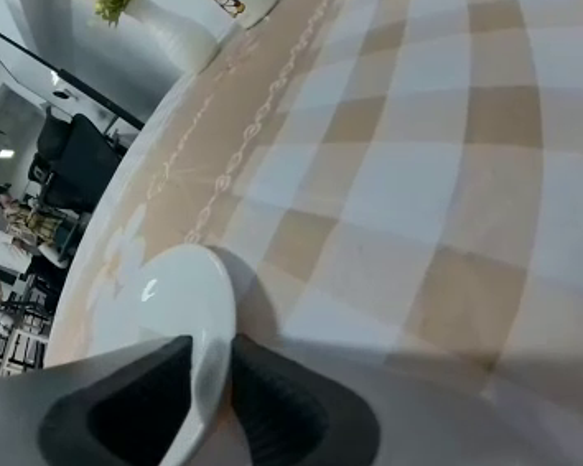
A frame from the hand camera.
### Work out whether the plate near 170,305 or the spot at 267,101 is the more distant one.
When the plate near 170,305 and the spot at 267,101 are compared by camera distance, the farther is the spot at 267,101.

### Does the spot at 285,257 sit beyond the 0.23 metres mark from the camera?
Nope.

